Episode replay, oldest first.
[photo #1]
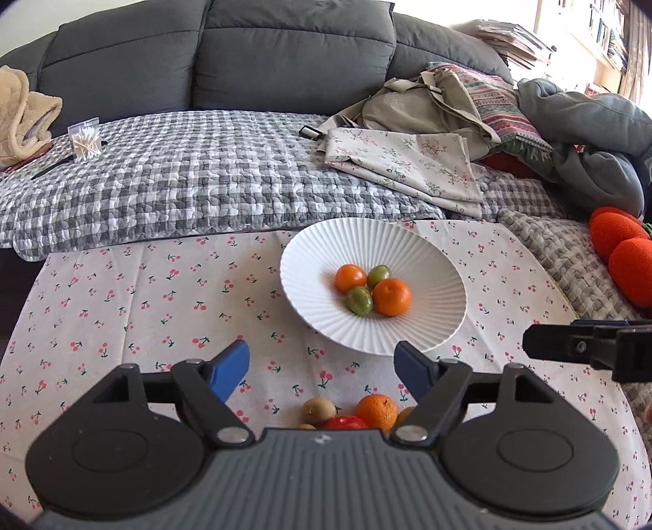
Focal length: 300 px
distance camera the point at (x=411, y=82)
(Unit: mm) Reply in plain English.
The depth is 692 millimeters.
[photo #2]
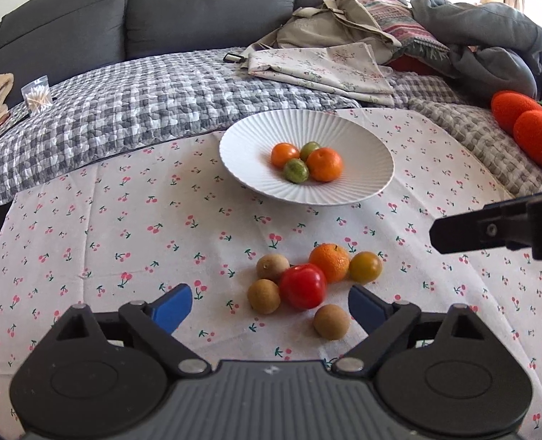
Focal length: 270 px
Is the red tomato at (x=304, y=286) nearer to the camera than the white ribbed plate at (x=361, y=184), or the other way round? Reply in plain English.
Should be the red tomato.
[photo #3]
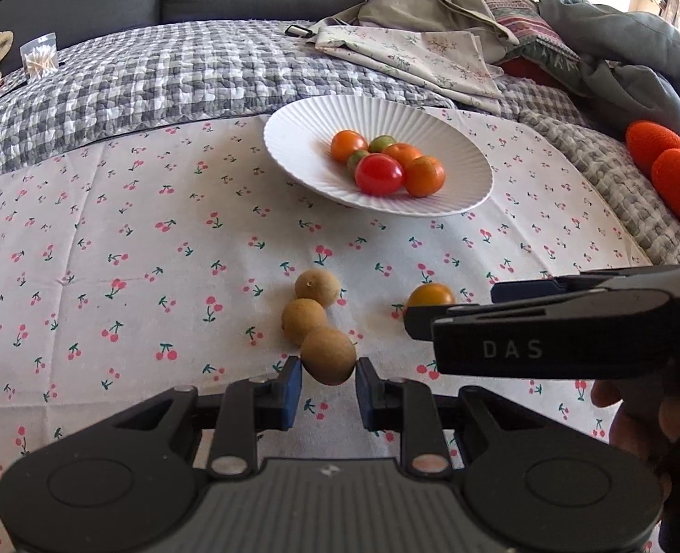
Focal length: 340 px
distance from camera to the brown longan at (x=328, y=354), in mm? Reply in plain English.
148 millimeters from the camera.
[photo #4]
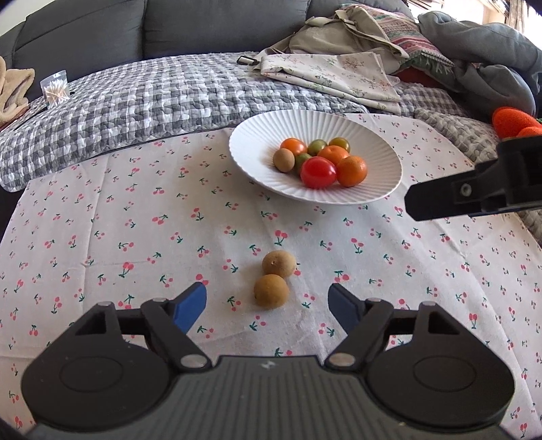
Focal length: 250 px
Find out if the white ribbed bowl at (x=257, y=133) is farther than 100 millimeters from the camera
yes
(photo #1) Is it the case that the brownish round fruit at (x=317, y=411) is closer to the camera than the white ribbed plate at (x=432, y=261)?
yes
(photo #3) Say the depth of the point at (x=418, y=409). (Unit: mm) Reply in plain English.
Roughly 84 millimeters from the viewpoint.
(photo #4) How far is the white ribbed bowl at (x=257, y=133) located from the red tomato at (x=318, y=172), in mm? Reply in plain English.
Approximately 119 millimeters.
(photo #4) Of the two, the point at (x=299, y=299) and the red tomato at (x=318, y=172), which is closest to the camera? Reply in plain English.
It's the point at (x=299, y=299).
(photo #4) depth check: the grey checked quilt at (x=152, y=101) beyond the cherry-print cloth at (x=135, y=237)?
yes
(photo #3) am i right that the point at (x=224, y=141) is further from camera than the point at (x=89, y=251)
yes
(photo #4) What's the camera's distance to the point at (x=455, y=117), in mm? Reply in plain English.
Estimated at 415 millimeters.
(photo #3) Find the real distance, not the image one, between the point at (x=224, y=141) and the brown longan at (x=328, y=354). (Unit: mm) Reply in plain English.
Around 280 millimeters, point to point.
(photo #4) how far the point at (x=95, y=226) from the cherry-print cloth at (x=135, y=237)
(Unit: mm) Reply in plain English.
Around 63 millimeters.
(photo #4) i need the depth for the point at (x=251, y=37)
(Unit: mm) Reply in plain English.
It's 664 millimeters away.
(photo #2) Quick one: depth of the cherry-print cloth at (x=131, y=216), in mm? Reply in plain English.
The depth is 283 millimeters.
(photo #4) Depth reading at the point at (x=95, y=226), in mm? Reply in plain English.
The camera is 244 millimeters from the point at (x=95, y=226).
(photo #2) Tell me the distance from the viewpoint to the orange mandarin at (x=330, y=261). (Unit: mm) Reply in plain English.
Roughly 219 millimeters from the viewpoint.
